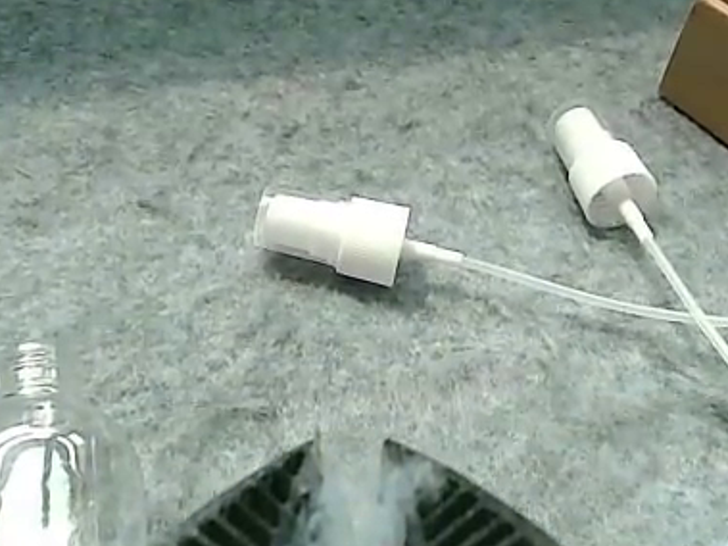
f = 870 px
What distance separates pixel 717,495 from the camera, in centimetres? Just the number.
21.5

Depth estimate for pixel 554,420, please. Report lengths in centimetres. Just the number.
22.5

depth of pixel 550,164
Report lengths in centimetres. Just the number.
29.1

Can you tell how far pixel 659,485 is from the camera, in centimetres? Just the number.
21.5

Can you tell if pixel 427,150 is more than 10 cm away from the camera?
yes

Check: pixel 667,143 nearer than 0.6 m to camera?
yes

